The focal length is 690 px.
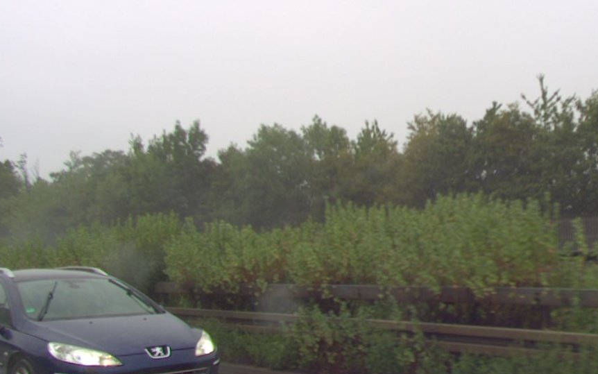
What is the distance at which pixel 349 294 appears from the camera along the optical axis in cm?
911

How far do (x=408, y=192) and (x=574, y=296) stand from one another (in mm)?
37950

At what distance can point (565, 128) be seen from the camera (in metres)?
29.9

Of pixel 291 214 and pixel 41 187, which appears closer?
pixel 291 214

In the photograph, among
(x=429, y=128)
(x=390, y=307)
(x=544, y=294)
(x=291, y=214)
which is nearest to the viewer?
(x=544, y=294)

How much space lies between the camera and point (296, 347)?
9.40 metres

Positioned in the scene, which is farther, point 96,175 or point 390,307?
point 96,175

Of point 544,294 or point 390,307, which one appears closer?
point 544,294

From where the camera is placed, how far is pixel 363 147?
4549 centimetres

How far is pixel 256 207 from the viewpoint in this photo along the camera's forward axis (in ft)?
156

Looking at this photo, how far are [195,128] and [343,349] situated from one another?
4746 cm

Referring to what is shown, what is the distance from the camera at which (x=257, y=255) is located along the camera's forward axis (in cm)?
1062

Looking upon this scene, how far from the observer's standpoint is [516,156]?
106ft

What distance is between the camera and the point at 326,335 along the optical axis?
330 inches

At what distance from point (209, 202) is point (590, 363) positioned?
4843 centimetres

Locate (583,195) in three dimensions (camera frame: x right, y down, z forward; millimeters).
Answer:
(13737, 289, 32033)

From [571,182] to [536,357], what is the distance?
2379 cm

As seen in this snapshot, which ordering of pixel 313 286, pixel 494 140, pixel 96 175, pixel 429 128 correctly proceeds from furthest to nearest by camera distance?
pixel 96 175, pixel 429 128, pixel 494 140, pixel 313 286

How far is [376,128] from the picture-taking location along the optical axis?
4594cm

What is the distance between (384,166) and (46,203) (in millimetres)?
53037

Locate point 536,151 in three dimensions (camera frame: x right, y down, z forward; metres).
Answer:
(10.84, -1.64, 30.76)

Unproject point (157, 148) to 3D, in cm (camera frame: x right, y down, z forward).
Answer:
(-1165, -299, 6188)

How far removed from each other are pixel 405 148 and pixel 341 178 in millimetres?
4434
